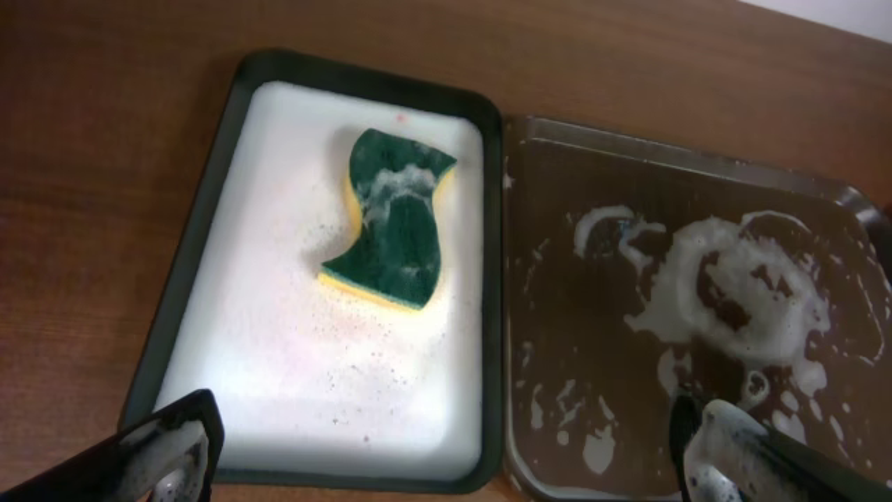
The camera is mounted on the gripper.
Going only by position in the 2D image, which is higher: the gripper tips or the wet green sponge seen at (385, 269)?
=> The wet green sponge seen at (385, 269).
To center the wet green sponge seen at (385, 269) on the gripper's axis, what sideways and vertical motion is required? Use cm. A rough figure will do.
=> Left: 4 cm, down: 6 cm.
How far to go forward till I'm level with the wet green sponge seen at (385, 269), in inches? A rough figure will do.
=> 7 in.
